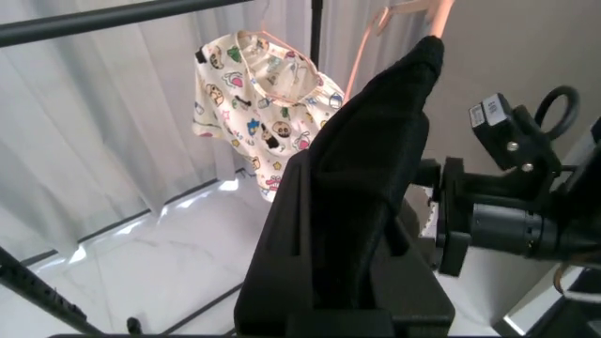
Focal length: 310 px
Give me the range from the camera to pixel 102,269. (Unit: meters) approx. 1.33 metres
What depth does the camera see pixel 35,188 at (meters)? approx. 1.20 metres
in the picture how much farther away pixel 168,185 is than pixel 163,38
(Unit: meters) approx. 0.43 metres
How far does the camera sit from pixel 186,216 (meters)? approx. 1.54 metres
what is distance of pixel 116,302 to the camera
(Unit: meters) approx. 1.24 metres
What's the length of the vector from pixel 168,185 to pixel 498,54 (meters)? approx. 1.67 metres
